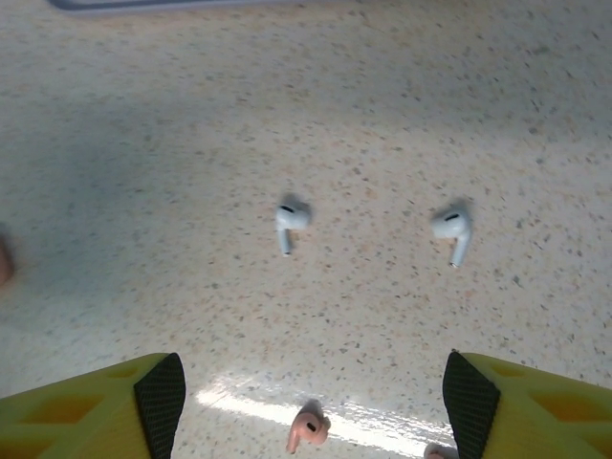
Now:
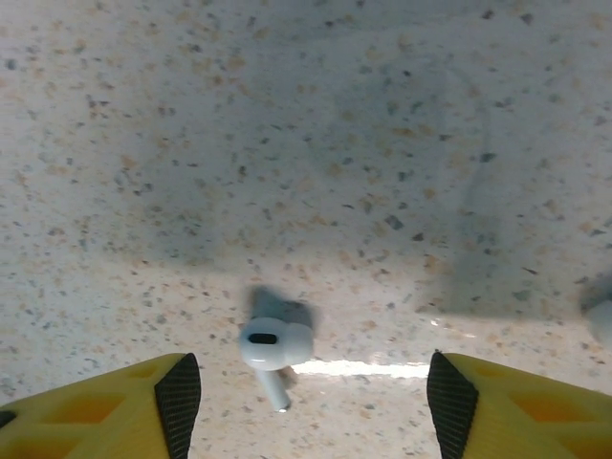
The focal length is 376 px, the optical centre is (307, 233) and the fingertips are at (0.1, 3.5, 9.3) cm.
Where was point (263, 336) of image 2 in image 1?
[285, 208]
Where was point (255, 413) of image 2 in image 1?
[269, 264]
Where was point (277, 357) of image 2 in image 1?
[291, 221]
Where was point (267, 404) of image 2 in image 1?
[277, 258]
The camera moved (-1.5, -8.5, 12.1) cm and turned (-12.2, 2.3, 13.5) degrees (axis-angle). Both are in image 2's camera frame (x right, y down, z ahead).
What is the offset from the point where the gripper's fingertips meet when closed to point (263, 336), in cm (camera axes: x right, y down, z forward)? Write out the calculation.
Same point in image 1: (285, 208)
Lens distortion: small
Corrected for the turn = (285, 208) rotated by (12.2, -2.3, -13.5) degrees = (254, 134)
Disparity in y = 134 - 336 = -202 px
Pixels from centre = 134 - 233 = -99 px
Depth = (focal length * move down - pixels from centre * move ahead) / disparity = (376 * (-8.5) - (-99) * 12.1) / (-202) = (-3196 - (-1197.9)) / (-202) = -1998.1 / (-202) = 9.9 cm
Right of the camera = (x - centre x) * depth / focal length = (263 - 307) * 9.9 / 376 = -1.2 cm
Down from the camera = (y - centre y) * depth / focal length = (336 - 233) * 9.9 / 376 = 2.7 cm
From the fingertips = (right, down, depth) - fingertips = (-1.2, 2.7, 9.9) - (0.1, 3.5, 9.3) = (-1.3, -0.8, 0.6) cm
Between the fingers? maybe
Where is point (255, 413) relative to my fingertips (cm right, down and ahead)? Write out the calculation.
Same point in image 1: (269, 264)
Lens distortion: small
Corrected for the turn = (269, 264) rotated by (12.2, -2.3, -13.5) degrees = (253, 194)
Disparity in y = 194 - 413 = -219 px
Pixels from centre = 194 - 233 = -39 px
Depth = (focal length * move down - pixels from centre * move ahead) / disparity = (376 * (-8.5) - (-39) * 12.1) / (-219) = (-3196 - (-471.9)) / (-219) = -2724.1 / (-219) = 12.4 cm
Right of the camera = (x - centre x) * depth / focal length = (255 - 307) * 12.4 / 376 = -1.7 cm
Down from the camera = (y - centre y) * depth / focal length = (413 - 233) * 12.4 / 376 = 5.9 cm
From the fingertips = (right, down, depth) - fingertips = (-1.7, 5.9, 12.4) - (0.1, 3.5, 9.3) = (-1.8, 2.4, 3.1) cm
Between the fingers? no
